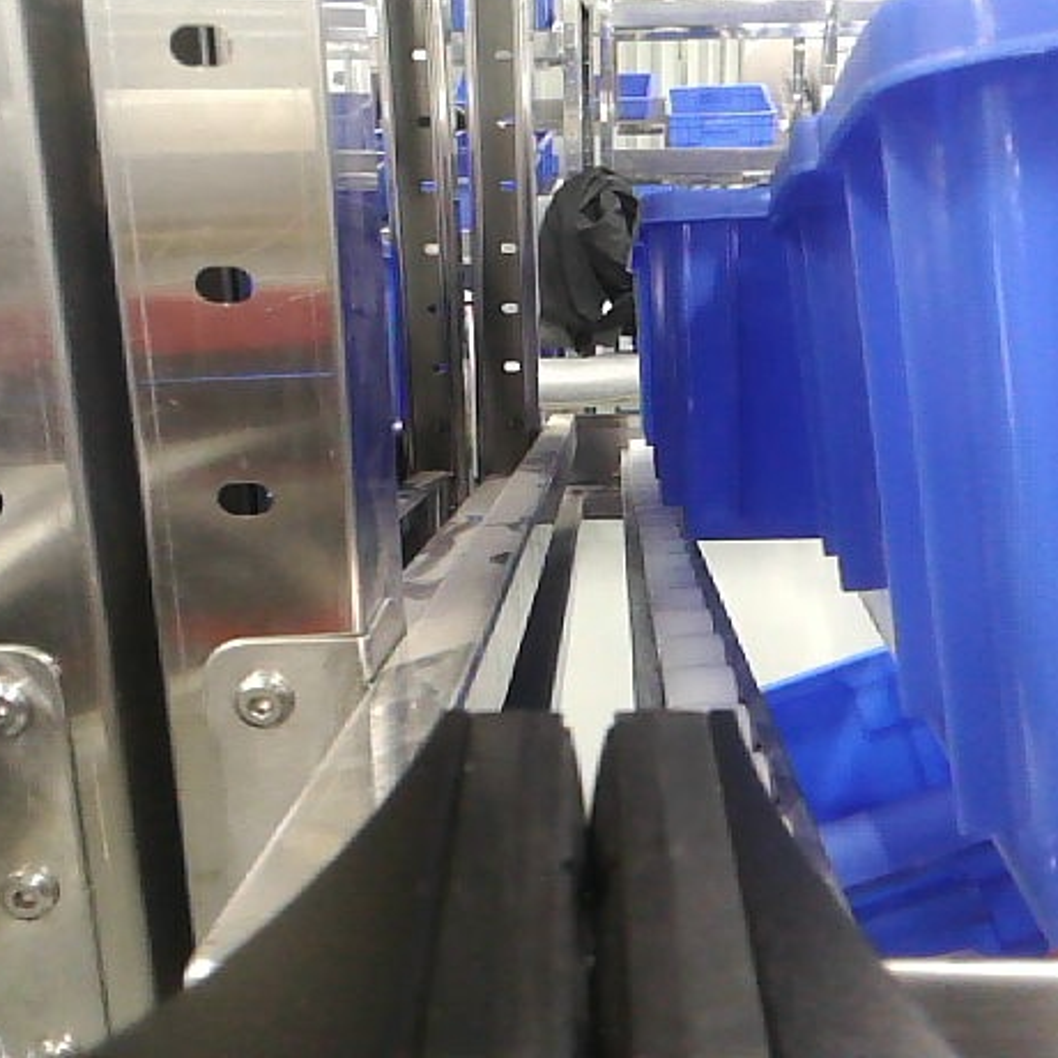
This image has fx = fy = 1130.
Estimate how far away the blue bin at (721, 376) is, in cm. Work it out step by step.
Real span ≈ 16.6 cm
Opposite edges: (703, 189), (738, 537)
Span in pixels = sqrt((738 - 703)^2 + (537 - 189)^2) = 350 px
Depth = focal length * real span / span in pixels = 1130 * 16.6 / 350 = 53.6 cm
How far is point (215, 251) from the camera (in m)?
0.242
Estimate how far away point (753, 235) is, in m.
0.519
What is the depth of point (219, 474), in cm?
25.7
